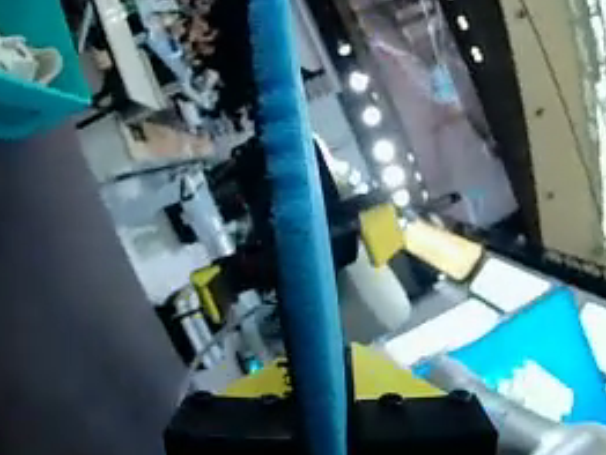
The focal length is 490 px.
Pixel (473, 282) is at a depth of 532 cm.
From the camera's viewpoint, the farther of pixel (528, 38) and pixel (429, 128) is pixel (429, 128).
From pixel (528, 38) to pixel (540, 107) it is 88 cm.
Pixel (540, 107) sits 540 cm from the camera.
